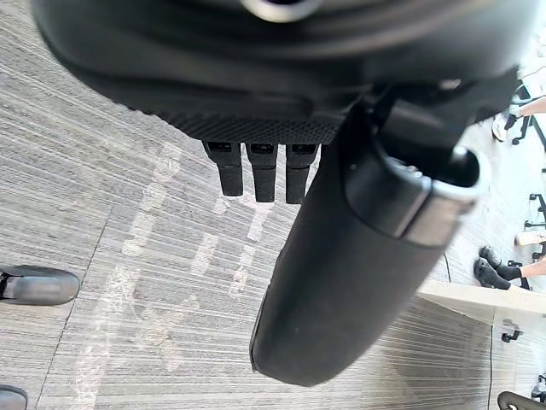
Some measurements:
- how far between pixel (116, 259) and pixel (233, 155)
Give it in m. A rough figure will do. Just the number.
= 0.55
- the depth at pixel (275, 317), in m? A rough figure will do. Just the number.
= 0.06
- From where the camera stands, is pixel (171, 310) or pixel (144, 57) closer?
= pixel (144, 57)
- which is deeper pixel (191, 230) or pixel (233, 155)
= pixel (191, 230)
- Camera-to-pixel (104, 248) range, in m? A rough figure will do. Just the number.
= 0.54
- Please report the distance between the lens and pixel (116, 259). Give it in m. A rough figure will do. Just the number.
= 0.55
